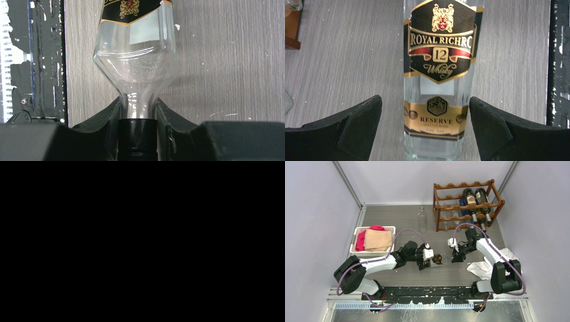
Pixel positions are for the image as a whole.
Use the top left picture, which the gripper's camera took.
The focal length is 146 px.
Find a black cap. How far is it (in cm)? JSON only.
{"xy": [137, 134], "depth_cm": 10.4}
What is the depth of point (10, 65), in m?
0.267
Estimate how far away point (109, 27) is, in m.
0.115
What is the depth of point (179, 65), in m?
0.222
